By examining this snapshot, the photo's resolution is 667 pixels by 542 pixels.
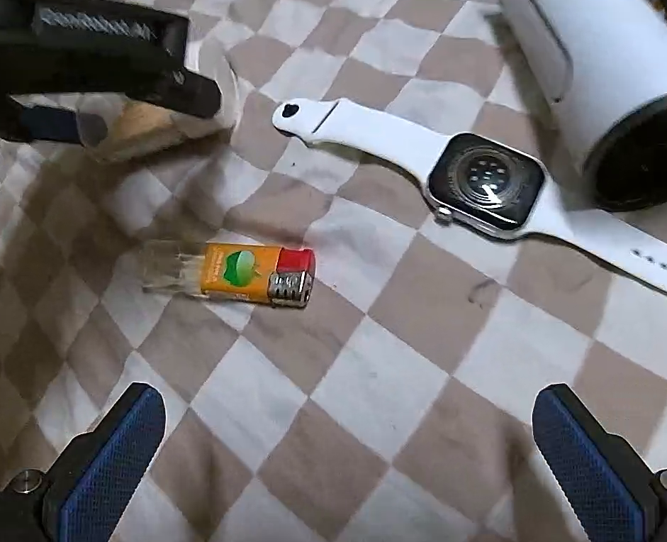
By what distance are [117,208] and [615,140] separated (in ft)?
0.759

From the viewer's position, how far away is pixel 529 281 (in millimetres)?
150

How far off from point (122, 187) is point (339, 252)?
0.134 metres

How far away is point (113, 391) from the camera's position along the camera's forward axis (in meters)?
0.181

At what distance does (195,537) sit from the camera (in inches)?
5.88

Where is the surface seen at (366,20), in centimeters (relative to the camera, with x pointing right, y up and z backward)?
(1.8, 14.3, -22.1)

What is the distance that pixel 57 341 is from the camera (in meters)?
0.198

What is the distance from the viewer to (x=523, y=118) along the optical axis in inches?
6.81

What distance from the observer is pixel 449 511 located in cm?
13.2

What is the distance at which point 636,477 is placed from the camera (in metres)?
0.064

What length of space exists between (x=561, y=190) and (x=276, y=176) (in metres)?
0.124

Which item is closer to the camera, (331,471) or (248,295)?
(331,471)

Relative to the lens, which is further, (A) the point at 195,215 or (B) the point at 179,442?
(A) the point at 195,215

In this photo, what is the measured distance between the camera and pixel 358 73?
206 mm

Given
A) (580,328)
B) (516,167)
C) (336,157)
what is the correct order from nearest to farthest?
1. (580,328)
2. (516,167)
3. (336,157)

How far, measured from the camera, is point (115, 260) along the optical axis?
0.675 ft

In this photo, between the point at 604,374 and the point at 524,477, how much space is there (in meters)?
0.046

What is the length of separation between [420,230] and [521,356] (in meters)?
0.062

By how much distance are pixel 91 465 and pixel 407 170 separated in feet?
0.507

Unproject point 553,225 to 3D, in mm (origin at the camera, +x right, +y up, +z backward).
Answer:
(83, 17, -150)

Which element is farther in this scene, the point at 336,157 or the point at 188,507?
the point at 336,157

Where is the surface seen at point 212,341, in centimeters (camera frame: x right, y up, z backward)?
(-5.1, -3.0, -17.8)

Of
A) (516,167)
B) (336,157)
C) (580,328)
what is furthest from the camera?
(336,157)
